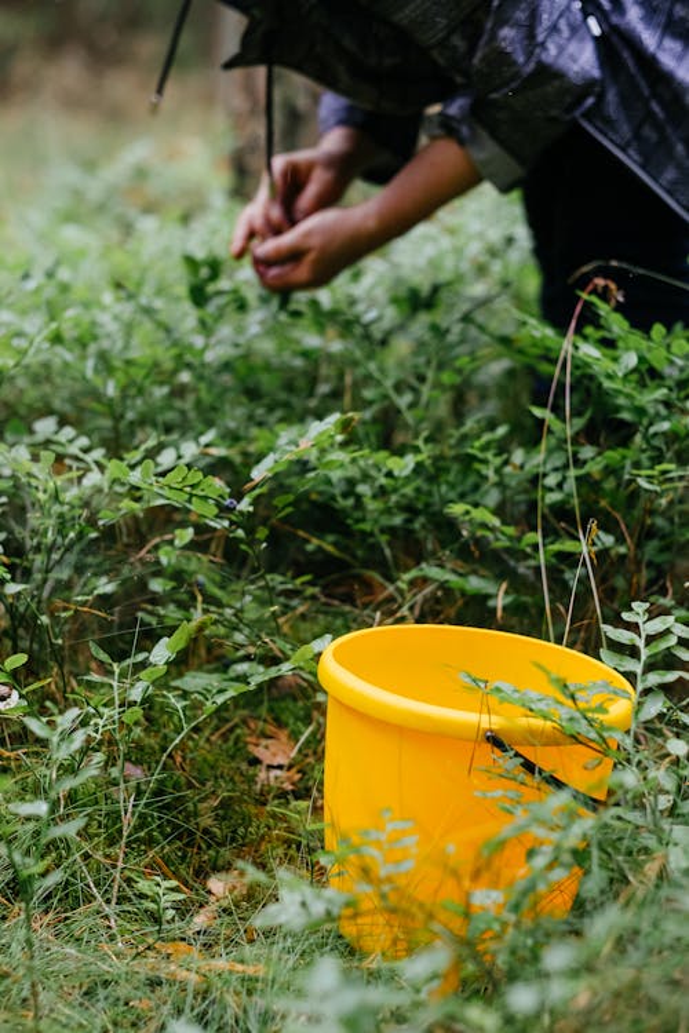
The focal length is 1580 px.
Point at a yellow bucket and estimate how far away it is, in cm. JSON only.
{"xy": [451, 770], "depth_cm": 127.2}
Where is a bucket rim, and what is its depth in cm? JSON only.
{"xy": [462, 718], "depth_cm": 125.1}
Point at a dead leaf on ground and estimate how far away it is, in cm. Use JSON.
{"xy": [193, 963], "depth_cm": 126.7}
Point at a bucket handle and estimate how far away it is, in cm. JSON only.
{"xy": [543, 773], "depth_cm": 126.4}
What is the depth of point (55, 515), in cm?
161.1
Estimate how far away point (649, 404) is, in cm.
165.0
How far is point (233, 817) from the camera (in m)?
1.51
